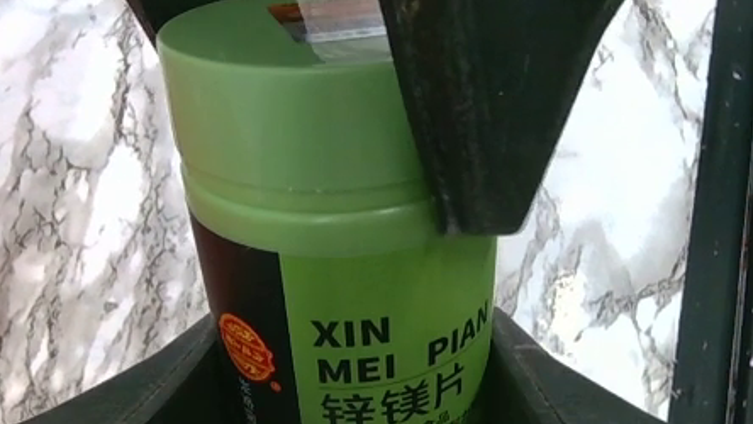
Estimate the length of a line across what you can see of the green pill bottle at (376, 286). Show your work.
True size ≈ 4.4 cm
Opposite edges: (217, 319), (494, 262)
Size in pixels = √((494 - 217)² + (319 - 262)²) = 283 px
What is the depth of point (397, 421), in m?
0.103
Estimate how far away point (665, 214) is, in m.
0.346
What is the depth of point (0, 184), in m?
0.339
